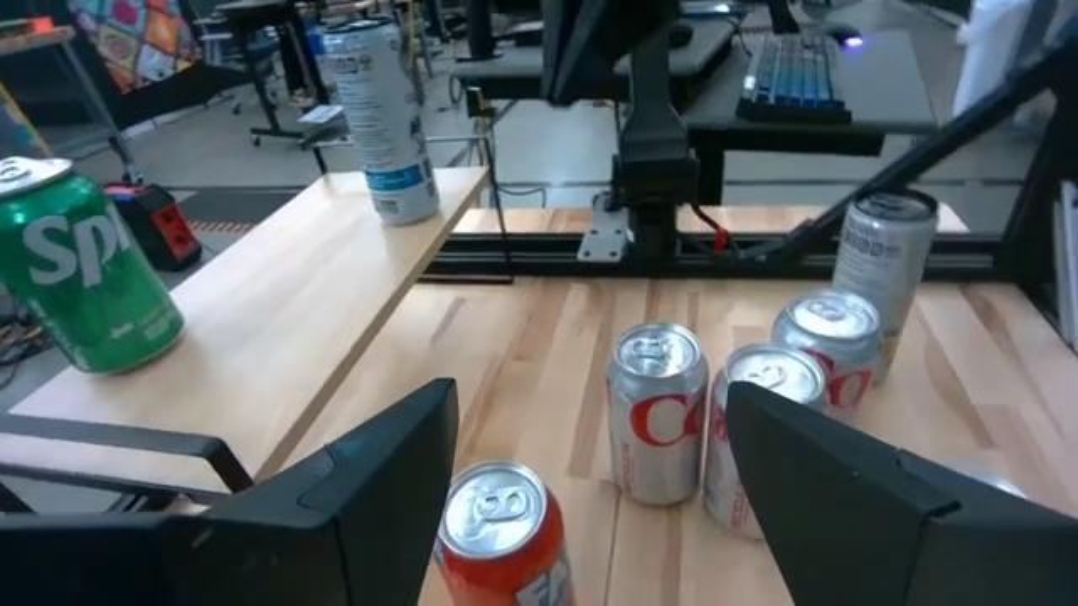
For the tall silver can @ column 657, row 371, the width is 60 millimeters.
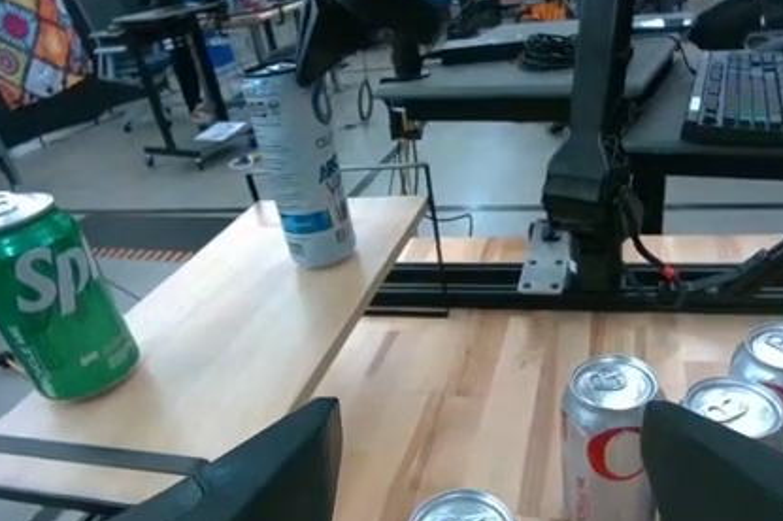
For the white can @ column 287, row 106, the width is 57 millimeters.
